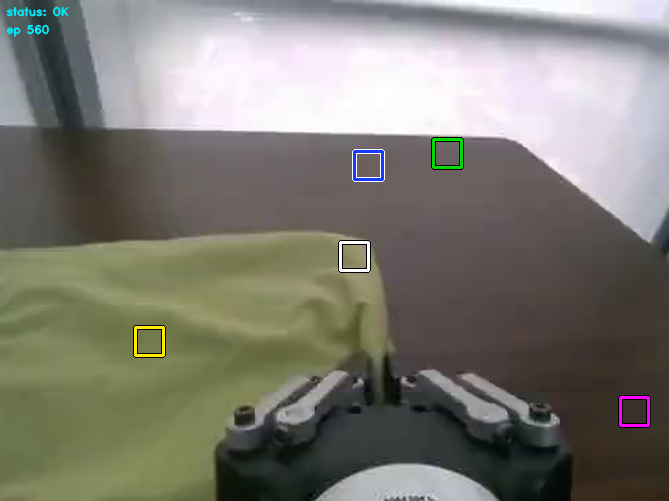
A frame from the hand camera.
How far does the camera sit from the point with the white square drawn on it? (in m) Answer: 0.314
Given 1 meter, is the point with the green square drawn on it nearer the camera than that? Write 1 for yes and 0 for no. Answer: 1
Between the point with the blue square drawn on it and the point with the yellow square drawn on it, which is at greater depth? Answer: point with the blue square drawn on it
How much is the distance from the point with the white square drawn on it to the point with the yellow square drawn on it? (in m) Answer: 0.140
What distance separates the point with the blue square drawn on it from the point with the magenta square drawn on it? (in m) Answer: 0.381
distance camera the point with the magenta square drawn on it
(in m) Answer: 0.252
